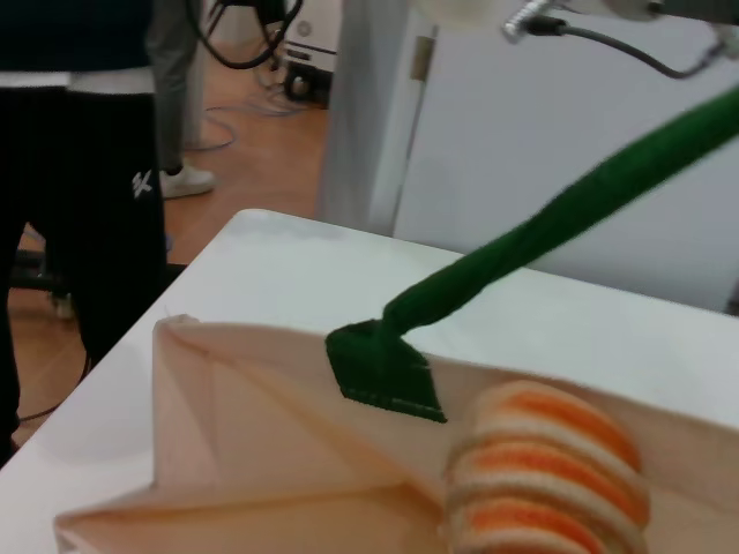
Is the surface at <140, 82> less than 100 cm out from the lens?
yes

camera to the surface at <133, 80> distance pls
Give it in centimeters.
about 72.4 cm

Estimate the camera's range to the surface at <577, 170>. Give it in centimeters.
about 70.6 cm

